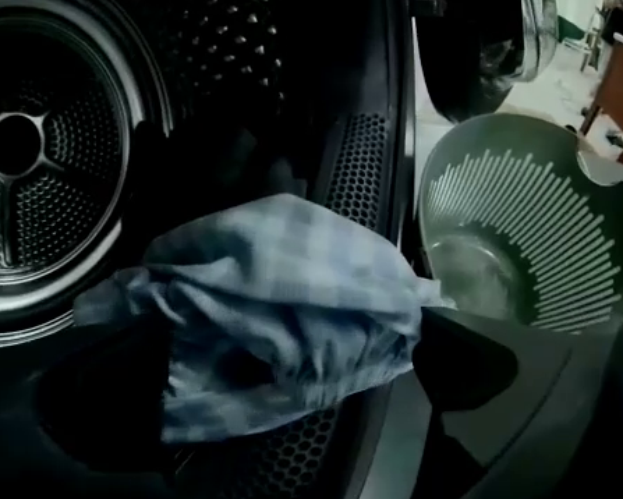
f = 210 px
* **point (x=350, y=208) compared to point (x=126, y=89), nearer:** point (x=350, y=208)
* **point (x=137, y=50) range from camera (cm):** 20.0
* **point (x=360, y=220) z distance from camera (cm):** 14.9
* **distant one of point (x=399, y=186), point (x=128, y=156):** point (x=128, y=156)
